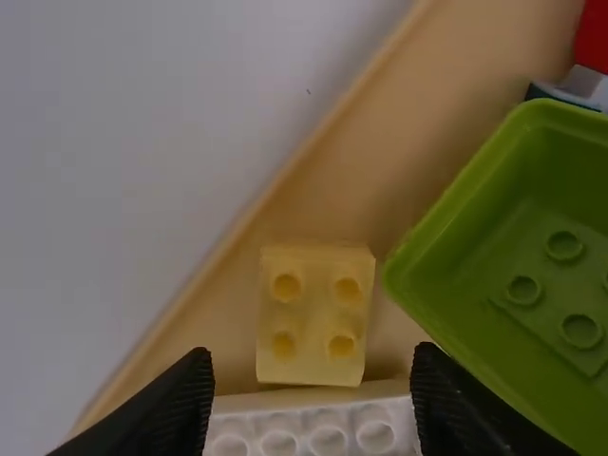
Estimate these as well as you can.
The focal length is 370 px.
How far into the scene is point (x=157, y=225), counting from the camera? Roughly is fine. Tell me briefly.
Somewhere near 12 centimeters.

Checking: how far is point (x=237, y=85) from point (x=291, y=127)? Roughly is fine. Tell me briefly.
Looks like 2 centimeters.

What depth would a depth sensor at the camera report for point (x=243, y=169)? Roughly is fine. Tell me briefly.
That's 12 centimeters.

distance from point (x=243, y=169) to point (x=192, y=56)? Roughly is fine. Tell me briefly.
I'd say 4 centimeters.

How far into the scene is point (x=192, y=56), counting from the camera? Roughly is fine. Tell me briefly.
I'd estimate 12 centimeters.

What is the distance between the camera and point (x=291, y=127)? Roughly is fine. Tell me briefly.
Maybe 12 centimeters.

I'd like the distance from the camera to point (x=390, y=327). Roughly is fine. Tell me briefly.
13 centimeters from the camera.

